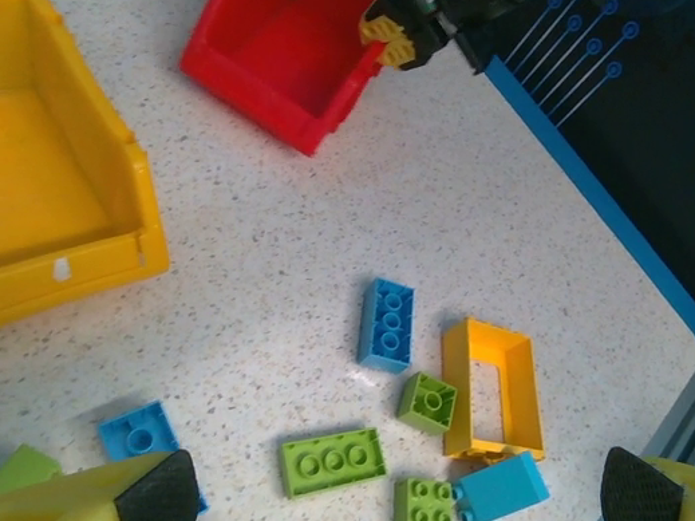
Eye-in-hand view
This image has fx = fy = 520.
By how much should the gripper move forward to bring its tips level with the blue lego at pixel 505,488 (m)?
0.18 metres
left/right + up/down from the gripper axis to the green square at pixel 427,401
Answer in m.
0.02 metres right, 0.16 metres down
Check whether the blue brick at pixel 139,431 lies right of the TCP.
no
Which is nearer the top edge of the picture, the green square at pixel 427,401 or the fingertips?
the green square at pixel 427,401
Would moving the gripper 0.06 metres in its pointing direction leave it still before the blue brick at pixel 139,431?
yes
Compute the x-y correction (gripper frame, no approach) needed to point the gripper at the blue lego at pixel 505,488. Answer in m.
0.07 metres right, 0.19 metres down
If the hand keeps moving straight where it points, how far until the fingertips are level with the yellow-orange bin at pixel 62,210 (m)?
0.24 metres
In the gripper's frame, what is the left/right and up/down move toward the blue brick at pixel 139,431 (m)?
0.14 metres left, 0.12 metres down
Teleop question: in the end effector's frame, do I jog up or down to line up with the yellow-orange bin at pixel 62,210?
down
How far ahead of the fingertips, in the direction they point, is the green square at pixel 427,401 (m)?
0.22 metres
